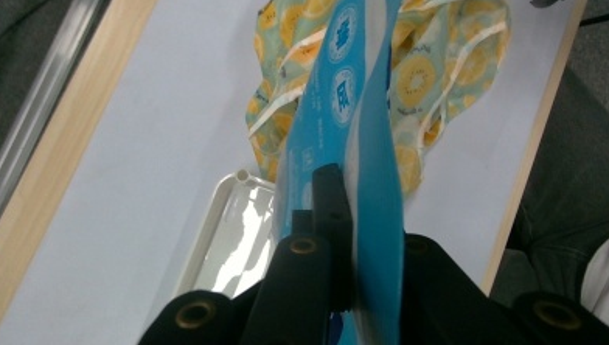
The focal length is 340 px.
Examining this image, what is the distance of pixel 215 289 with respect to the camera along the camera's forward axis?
15.39 inches

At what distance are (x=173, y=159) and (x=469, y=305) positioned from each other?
0.402 m

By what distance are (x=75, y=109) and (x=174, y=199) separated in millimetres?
175

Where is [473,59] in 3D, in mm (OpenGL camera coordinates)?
(198, 132, -391)

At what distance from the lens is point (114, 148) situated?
413mm

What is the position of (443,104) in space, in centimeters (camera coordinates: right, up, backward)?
(16.1, 7.8, -38.8)

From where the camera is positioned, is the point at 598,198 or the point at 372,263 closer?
the point at 372,263

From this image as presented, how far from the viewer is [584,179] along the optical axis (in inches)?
19.15

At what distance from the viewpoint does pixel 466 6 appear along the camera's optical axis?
0.365 m

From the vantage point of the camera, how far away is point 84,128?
418mm

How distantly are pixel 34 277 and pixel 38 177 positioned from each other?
0.118m

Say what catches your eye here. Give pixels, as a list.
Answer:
- pouch (372, 140)

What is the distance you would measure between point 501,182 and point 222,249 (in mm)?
340

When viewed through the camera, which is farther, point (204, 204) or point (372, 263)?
point (204, 204)

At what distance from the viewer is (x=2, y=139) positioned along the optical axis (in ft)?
3.529

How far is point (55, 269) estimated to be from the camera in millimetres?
396

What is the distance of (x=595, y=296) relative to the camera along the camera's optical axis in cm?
44.3
